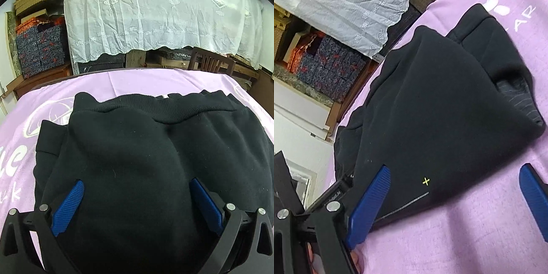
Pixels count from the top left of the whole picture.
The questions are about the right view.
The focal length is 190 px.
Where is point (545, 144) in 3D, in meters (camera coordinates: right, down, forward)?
(0.091, 0.007, 0.110)

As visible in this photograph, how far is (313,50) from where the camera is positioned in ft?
4.332

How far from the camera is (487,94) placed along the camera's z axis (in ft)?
0.420

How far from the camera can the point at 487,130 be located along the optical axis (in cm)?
12.5

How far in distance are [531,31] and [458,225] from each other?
0.638 ft

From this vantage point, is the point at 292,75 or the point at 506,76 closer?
the point at 506,76

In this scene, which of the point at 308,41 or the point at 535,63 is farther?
the point at 308,41

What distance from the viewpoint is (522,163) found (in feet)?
0.379

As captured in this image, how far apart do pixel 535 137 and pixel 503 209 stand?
0.175 feet

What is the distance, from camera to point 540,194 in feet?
0.242

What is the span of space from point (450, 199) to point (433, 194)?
0.61 inches

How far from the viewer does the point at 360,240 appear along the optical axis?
3.04 inches

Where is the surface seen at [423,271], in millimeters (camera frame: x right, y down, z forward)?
(4, 123, 146)

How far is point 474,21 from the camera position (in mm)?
187

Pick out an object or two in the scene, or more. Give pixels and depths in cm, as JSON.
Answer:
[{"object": "sweatshirt", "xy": [444, 105], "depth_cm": 15.3}]

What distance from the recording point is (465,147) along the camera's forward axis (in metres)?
0.136

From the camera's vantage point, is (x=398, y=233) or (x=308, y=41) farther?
(x=308, y=41)

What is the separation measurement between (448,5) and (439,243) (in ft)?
1.477
